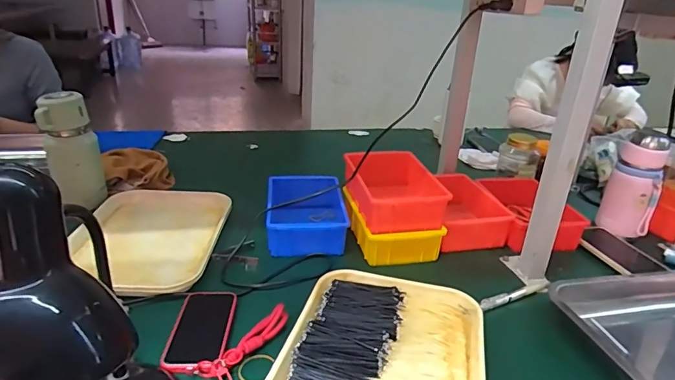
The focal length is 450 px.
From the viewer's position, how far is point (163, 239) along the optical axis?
72.8 cm

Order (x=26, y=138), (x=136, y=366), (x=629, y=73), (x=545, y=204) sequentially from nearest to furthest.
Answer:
1. (x=136, y=366)
2. (x=545, y=204)
3. (x=26, y=138)
4. (x=629, y=73)

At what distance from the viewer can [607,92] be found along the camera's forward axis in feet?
5.24

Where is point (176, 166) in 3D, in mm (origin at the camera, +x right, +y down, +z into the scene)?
(-436, -64, 1217)

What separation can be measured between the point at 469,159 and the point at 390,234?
0.54 meters

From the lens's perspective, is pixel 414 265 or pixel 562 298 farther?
pixel 414 265

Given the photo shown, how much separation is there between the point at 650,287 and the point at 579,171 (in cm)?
51.1

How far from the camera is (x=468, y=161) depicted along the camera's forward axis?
1158 mm

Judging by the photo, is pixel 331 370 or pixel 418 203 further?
pixel 418 203

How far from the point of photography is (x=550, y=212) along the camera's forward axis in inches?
25.88

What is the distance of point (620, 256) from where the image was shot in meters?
0.83

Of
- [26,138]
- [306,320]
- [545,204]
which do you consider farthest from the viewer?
[26,138]

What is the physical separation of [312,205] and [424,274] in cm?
24.3

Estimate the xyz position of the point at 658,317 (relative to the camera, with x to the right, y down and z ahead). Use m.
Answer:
(0.468, 0.186, 0.654)

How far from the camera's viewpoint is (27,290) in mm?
246

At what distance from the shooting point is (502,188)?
2.993 feet

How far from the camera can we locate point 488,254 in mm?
767

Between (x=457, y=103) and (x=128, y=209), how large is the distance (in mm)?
675

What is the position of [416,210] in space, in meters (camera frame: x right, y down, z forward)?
(0.124, 0.032, 0.702)

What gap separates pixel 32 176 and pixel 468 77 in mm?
800

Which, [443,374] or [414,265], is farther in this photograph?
[414,265]

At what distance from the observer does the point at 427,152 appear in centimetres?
136.8

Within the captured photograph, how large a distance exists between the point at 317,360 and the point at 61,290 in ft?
1.05
